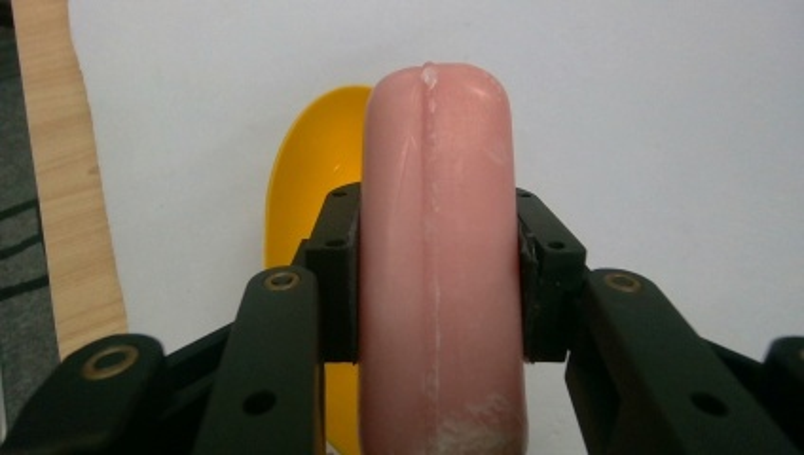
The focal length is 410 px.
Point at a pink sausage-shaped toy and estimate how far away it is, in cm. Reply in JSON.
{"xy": [442, 389], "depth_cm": 6.7}
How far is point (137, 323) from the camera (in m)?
0.17
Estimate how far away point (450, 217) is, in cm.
7.6
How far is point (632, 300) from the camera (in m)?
0.07
